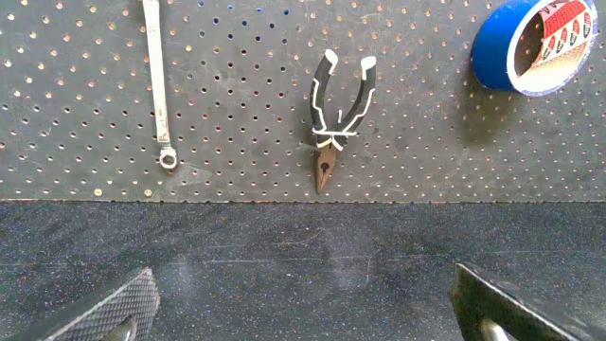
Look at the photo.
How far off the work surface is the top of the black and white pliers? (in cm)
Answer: ~17.5 centimeters
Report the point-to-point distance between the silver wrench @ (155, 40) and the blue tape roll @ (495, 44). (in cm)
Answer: ~32.5 centimeters
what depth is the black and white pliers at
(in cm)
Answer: ~31.6 centimeters
